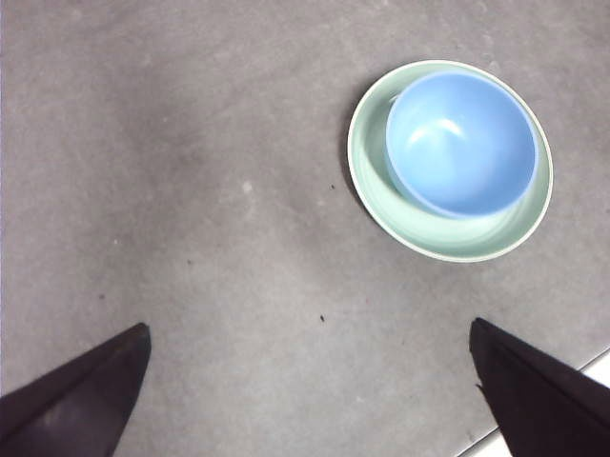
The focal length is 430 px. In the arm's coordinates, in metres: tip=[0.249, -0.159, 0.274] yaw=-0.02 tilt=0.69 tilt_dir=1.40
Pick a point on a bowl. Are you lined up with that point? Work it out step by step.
Bowl: pixel (459, 143)
Spot straight below the gripper: (279, 360)
Gap right in the picture ≈ 0.173 m
Gap up in the picture ≈ 0.202 m
Picture right, in the arm's axes = (cos(yaw), sin(yaw)) = (cos(-0.02), sin(-0.02)) = (1.000, -0.020)
Picture up, in the arm's axes = (-sin(yaw), cos(yaw)) = (0.020, 1.000)
Move = gap right × picture right + gap up × picture up = 0.173 × (1.000, -0.020) + 0.202 × (0.020, 1.000) = (0.177, 0.199) m
New position = tip + move = (0.249, -0.159) + (0.177, 0.199) = (0.426, 0.040) m
Distance to move = √(0.177² + 0.199²) = 0.266 m
Lined up (within 0.02 m)? 0.266 ≥ 0.02, so no
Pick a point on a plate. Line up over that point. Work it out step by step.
Plate: pixel (457, 239)
Spot straight below the gripper: (279, 360)
Gap right in the picture ≈ 0.164 m
Gap up in the picture ≈ 0.106 m
Picture right, in the arm's axes = (cos(yaw), sin(yaw)) = (cos(-0.02), sin(-0.02)) = (1.000, -0.020)
Picture up, in the arm's axes = (-sin(yaw), cos(yaw)) = (0.020, 1.000)
Move = gap right × picture right + gap up × picture up = 0.164 × (1.000, -0.020) + 0.106 × (0.020, 1.000) = (0.166, 0.103) m
New position = tip + move = (0.249, -0.159) + (0.166, 0.103) = (0.415, -0.056) m
Distance to move = √(0.166² + 0.103²) = 0.195 m
Lined up before the move (within 0.02 m)? 0.195 ≥ 0.02, so no
